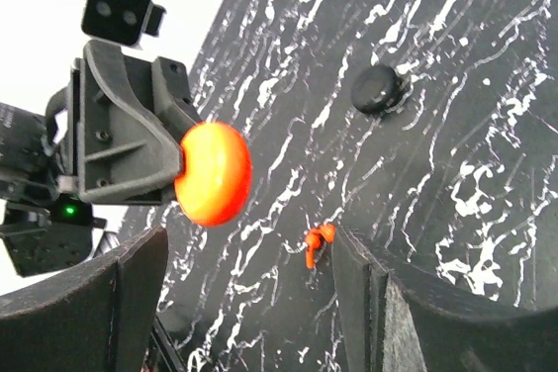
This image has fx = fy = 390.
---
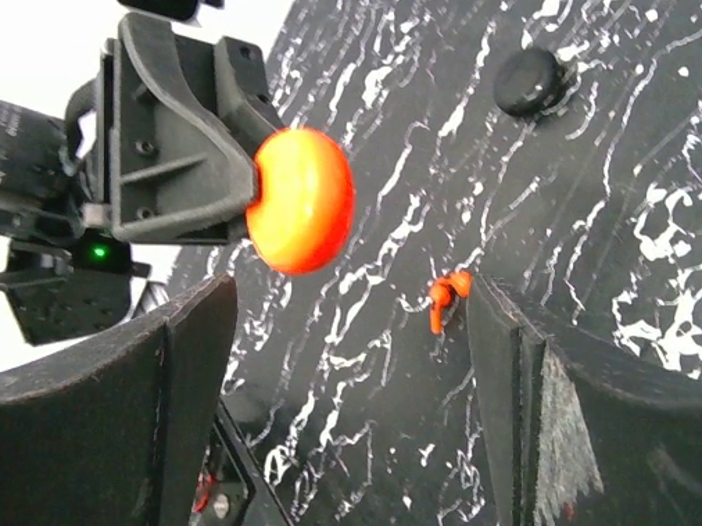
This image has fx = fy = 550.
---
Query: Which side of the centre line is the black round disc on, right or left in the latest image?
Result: right
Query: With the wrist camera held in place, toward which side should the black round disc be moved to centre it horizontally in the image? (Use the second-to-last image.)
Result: left
